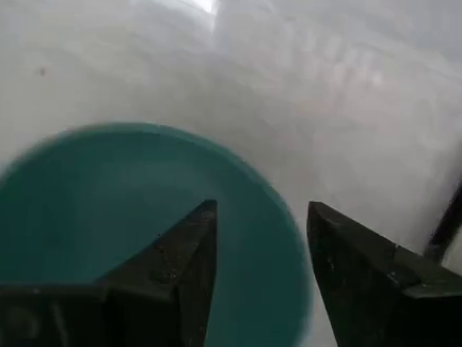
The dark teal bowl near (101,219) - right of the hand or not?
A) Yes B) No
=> B
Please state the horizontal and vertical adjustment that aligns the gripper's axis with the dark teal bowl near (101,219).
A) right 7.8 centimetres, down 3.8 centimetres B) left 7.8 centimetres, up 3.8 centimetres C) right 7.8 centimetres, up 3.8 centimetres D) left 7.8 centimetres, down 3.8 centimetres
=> D
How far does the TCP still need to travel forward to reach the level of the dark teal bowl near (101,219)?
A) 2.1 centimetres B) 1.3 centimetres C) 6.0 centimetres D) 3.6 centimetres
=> C
